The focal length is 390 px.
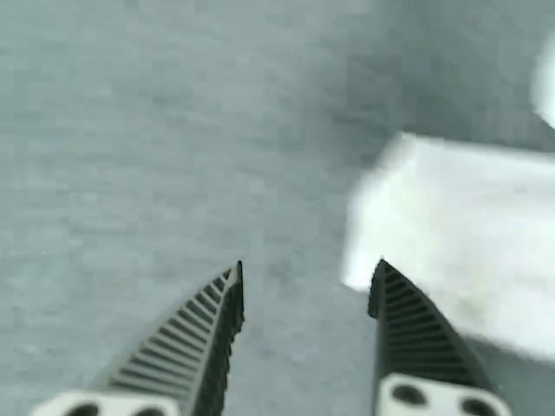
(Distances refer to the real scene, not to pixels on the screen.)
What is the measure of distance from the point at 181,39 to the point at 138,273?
14.3 centimetres

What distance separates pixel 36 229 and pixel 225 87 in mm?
146

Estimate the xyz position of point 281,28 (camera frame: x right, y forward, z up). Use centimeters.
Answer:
(0.3, 22.7, 10.5)

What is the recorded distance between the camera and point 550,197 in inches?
8.73

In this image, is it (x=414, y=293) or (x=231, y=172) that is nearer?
(x=414, y=293)

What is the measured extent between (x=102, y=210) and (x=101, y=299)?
56mm

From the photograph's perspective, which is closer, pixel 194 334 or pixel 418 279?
pixel 194 334

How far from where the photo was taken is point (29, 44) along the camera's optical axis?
237 millimetres

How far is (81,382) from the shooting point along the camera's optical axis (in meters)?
0.250

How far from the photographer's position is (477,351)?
231 millimetres

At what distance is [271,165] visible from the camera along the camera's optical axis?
23.1 cm

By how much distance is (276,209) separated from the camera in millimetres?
232

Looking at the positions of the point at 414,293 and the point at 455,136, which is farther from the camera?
the point at 455,136

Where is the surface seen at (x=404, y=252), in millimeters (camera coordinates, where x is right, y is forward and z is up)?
(75, 229, -25)

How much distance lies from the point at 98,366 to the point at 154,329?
0.188m

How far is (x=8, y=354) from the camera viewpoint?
0.252m

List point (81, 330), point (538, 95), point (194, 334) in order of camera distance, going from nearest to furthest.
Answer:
point (194, 334), point (538, 95), point (81, 330)

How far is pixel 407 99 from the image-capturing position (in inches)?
8.81

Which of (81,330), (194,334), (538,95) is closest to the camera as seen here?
(194,334)

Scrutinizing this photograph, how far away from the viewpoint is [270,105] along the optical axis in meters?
0.229

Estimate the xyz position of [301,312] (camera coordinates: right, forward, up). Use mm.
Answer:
(15, 236, -62)

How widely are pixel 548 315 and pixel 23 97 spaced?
33.8 cm

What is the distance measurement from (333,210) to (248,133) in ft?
0.221
